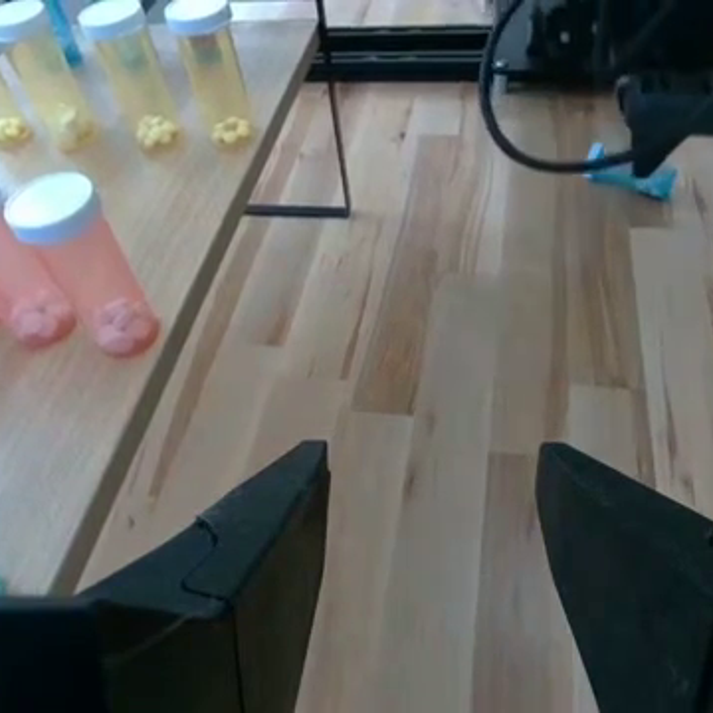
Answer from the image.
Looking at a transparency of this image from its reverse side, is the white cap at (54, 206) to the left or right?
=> right
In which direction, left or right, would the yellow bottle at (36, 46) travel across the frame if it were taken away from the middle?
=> left
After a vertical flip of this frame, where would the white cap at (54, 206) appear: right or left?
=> left
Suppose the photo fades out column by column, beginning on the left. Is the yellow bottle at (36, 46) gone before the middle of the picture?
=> yes
